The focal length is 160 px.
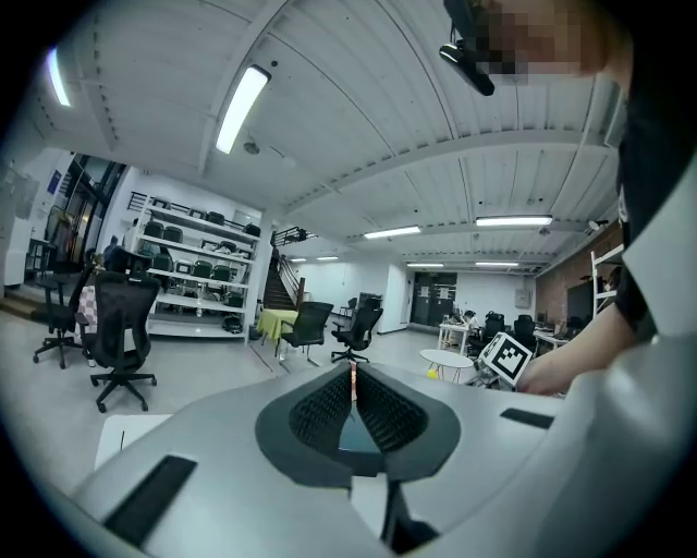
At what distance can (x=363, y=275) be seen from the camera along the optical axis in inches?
216.30

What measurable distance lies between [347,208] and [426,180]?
1.685 metres

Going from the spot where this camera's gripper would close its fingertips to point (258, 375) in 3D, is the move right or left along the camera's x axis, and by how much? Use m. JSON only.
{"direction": "left", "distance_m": 1.151}

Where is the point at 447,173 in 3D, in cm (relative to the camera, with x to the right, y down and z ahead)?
(132.8, -149.7, 184.4)

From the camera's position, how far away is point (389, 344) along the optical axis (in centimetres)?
401.6

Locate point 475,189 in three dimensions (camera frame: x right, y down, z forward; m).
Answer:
(1.886, -1.410, 1.947)

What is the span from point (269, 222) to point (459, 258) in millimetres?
5348

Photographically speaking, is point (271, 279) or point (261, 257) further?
point (271, 279)

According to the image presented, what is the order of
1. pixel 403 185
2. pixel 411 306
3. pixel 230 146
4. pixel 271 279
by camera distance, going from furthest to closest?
pixel 411 306 → pixel 271 279 → pixel 403 185 → pixel 230 146

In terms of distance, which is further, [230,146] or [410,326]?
[410,326]

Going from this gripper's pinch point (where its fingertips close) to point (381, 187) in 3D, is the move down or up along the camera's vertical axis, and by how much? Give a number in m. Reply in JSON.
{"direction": "up", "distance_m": 1.608}

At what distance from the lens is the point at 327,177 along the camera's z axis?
239.7 cm

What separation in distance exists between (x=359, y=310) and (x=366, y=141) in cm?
222.2

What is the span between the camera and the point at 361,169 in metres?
2.138

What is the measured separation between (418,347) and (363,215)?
3.592m

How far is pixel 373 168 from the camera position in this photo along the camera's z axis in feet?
6.531

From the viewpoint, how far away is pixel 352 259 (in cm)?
573.0

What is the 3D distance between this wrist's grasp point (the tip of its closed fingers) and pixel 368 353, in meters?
3.506

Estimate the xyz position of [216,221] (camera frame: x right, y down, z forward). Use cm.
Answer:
(-222.4, -99.3, 218.0)

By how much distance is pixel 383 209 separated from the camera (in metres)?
3.158

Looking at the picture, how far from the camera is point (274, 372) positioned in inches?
74.47

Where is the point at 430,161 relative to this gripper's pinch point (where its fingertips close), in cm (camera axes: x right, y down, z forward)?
(91.7, -144.9, 144.0)

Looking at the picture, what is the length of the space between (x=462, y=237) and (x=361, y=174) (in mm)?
3008

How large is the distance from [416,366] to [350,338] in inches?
59.97

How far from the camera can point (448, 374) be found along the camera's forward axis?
2416 millimetres

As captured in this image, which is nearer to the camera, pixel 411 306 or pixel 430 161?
pixel 430 161

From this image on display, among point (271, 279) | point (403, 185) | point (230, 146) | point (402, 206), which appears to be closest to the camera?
point (230, 146)
